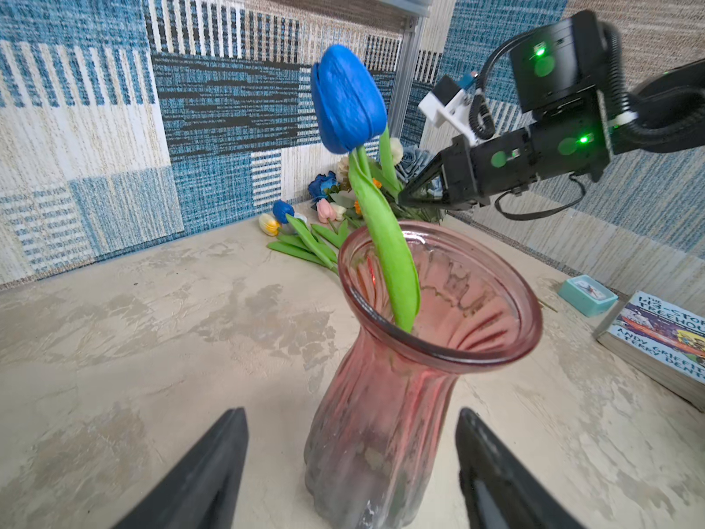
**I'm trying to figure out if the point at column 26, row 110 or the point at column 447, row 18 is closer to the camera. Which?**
The point at column 26, row 110

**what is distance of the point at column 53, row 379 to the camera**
29.1 cm

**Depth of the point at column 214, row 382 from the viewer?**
31.6 cm

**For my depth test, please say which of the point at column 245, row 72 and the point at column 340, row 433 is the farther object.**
The point at column 245, row 72

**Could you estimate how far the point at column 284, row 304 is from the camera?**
41.7 cm

